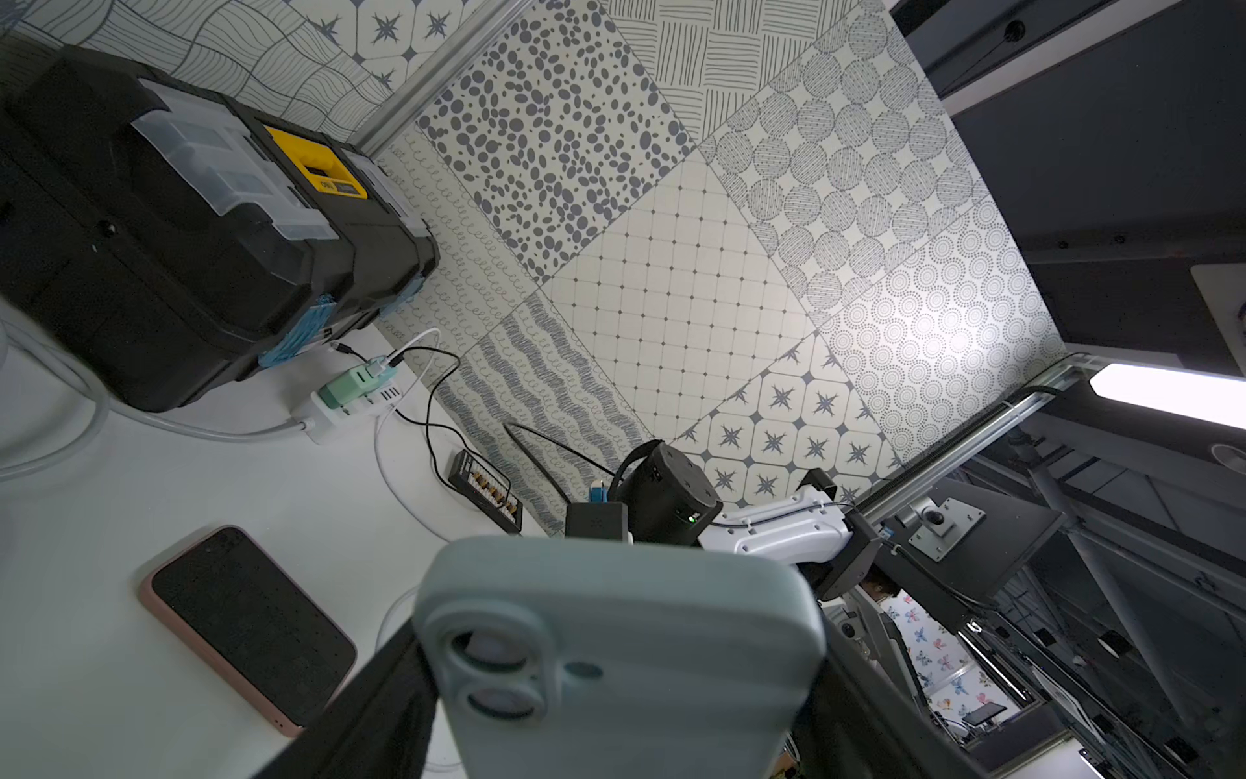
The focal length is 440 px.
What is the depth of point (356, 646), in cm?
35.4
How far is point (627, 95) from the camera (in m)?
0.677
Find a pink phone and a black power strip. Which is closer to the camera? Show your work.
Pink phone: pixel (222, 596), depth ≈ 29.7 cm
Black power strip: pixel (474, 480), depth ≈ 64.5 cm
Comparison: 29.7 < 64.5
Answer: pink phone
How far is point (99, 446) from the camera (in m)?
0.301
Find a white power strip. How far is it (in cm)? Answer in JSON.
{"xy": [326, 420], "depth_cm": 45.6}
